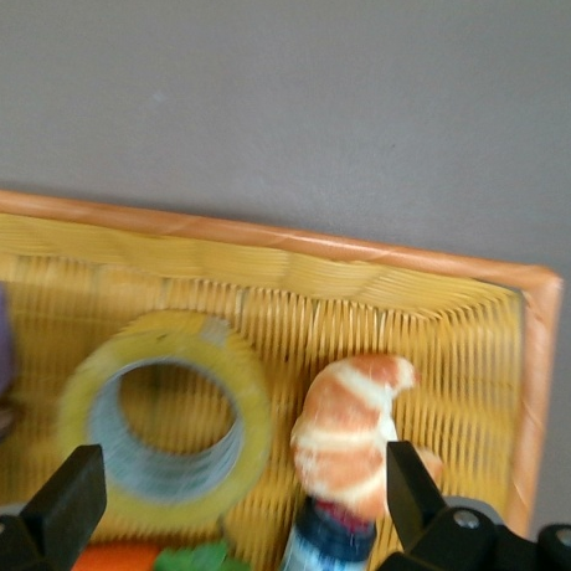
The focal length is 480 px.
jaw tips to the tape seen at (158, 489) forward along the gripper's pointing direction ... 93 millimeters
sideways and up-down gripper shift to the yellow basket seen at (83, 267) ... left by 101 millimeters; up by 51 millimeters
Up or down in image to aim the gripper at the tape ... down
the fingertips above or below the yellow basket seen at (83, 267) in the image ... below
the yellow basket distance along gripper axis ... 121 millimeters
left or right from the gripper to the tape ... left
